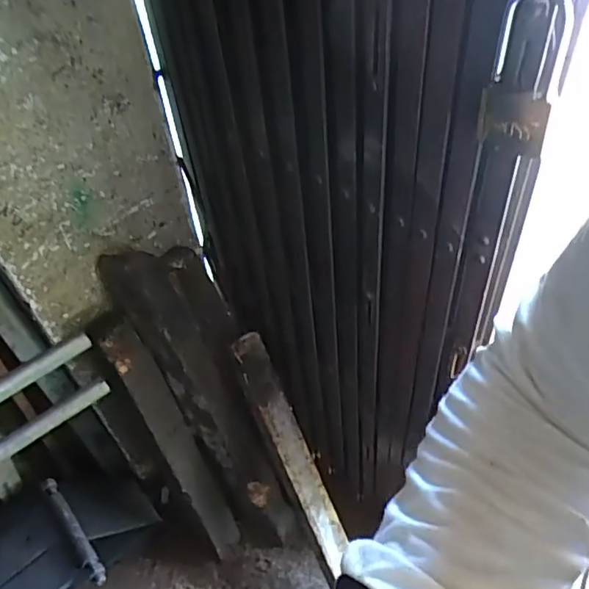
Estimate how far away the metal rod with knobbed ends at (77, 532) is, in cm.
90.2
